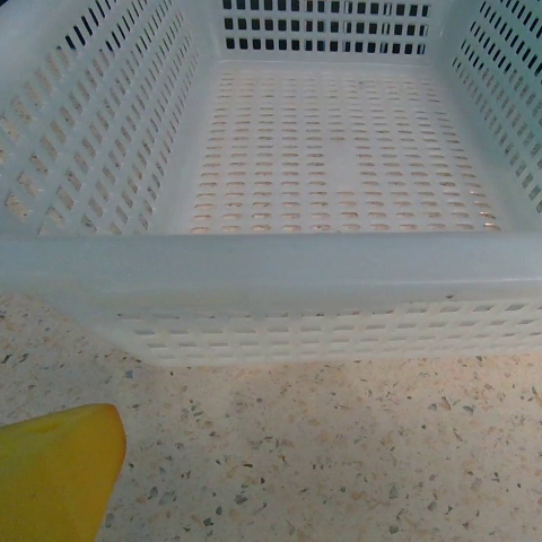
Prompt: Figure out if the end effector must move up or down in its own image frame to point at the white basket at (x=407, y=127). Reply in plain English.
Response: Seen from the hand camera, aiming at the white basket at (x=407, y=127) calls for a shift up.

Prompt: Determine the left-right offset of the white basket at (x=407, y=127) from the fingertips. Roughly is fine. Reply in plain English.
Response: The lateral move that lines the hand up with the white basket at (x=407, y=127) is 5 cm to the right.

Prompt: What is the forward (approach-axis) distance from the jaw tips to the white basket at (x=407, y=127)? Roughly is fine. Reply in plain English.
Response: The gripper's remaining advance to be level with the white basket at (x=407, y=127) is 25 cm.

